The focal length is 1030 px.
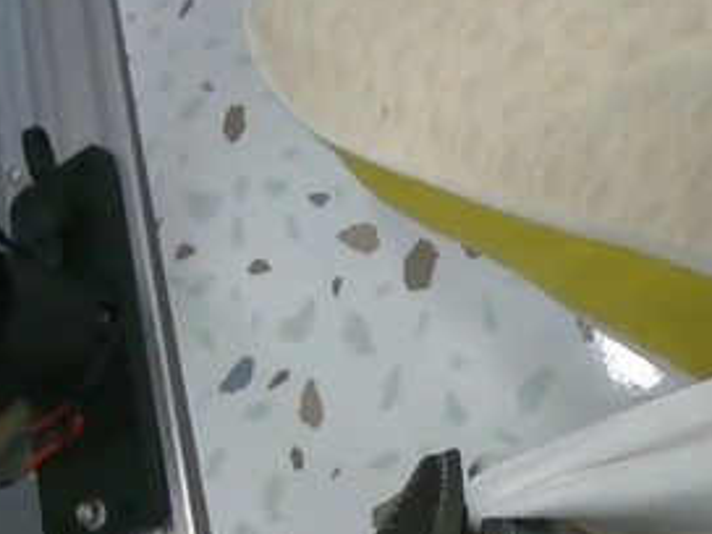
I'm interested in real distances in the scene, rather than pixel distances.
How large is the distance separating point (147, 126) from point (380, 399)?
21.1cm

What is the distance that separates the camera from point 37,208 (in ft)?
1.787

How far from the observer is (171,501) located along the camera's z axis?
457 millimetres

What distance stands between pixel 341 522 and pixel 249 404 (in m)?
0.072

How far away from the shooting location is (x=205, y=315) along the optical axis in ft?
1.575

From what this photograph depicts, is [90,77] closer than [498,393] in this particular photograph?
No

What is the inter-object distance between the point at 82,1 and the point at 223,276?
20.9 cm

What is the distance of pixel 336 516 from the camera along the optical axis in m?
0.406

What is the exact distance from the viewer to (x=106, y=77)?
567 mm

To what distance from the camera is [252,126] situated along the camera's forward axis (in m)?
0.495

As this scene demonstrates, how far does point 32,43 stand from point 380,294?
11.75 inches

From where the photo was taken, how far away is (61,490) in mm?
487

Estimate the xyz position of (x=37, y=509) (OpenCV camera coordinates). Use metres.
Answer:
(-0.151, 0.117, 0.506)

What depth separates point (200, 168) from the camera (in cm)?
50.8

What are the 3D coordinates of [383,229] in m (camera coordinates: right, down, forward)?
(0.012, -0.015, 0.432)

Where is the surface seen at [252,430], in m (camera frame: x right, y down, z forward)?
(-0.043, 0.070, 0.444)

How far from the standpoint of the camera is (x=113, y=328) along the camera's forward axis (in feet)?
1.611

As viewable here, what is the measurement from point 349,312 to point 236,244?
0.076m

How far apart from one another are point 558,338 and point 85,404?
23.6 cm
